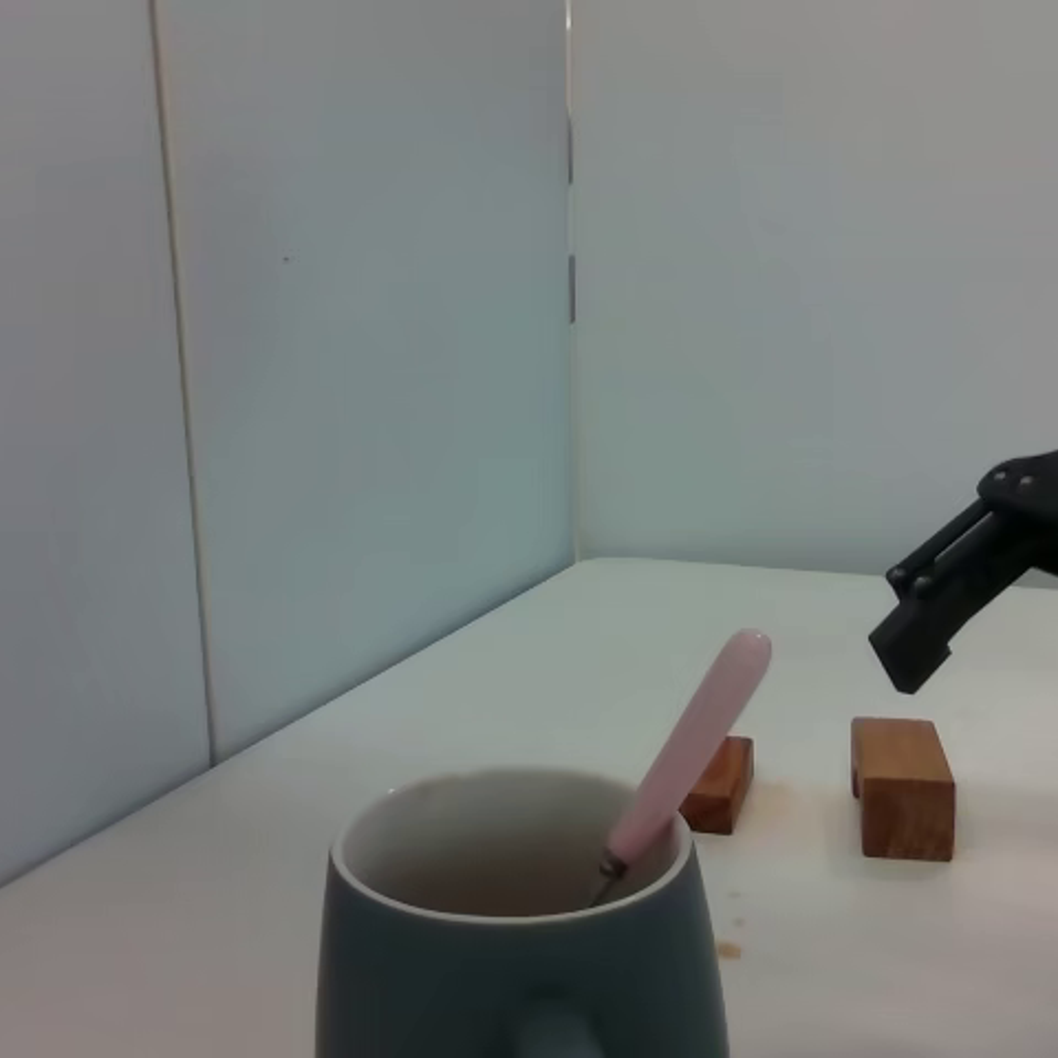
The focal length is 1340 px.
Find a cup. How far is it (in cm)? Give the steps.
Pixel: (466, 948)
Edges: (325, 913), (706, 913)
Apparent size = 706 - 325 = 381 px
Physical size ≈ 7.9 cm
Distance = focal length * physical size / apparent size = 1340 * 7.9 / 381 = 27.8 cm
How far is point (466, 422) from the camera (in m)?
0.752
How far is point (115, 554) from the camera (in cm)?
51.2
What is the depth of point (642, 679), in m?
0.651
